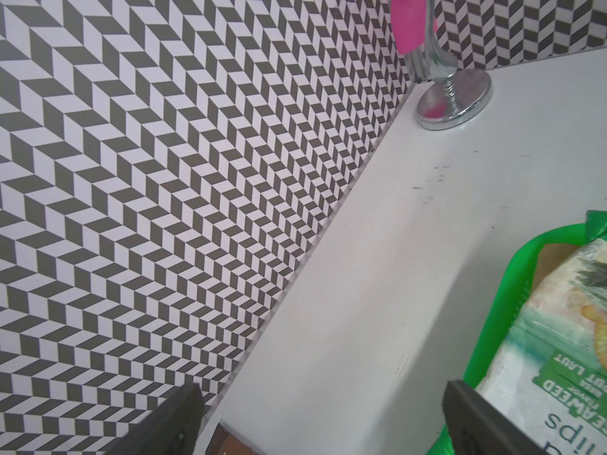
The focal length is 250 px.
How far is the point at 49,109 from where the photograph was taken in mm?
315

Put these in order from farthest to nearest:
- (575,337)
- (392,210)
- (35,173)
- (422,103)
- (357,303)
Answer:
(422,103) > (392,210) > (357,303) > (35,173) > (575,337)

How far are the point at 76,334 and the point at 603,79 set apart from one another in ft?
2.88

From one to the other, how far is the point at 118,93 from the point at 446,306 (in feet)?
1.70

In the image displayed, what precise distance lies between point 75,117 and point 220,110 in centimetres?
18.5

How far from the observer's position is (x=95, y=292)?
37.8 cm

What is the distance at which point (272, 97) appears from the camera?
479mm

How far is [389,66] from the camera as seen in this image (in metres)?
0.64

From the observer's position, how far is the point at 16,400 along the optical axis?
0.35 metres

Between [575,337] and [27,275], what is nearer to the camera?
[575,337]

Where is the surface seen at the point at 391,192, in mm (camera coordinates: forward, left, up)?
(527, -183, 65)

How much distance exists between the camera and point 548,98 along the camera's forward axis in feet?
1.42

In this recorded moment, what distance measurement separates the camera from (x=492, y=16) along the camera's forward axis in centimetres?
52.3

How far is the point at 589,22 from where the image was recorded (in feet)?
1.45

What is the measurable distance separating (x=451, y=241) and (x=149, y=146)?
0.47m

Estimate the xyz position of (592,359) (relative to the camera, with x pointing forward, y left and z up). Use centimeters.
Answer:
(19.0, -22.8, -9.7)

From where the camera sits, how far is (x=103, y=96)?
0.34m

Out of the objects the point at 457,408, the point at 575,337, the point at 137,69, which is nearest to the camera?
the point at 457,408

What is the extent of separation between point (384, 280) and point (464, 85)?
41.8cm

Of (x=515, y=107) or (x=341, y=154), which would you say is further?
(x=341, y=154)

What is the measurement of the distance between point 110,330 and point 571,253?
0.59 meters

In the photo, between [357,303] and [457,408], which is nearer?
[457,408]

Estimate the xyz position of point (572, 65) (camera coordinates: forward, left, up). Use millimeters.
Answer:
(443, -461, 263)
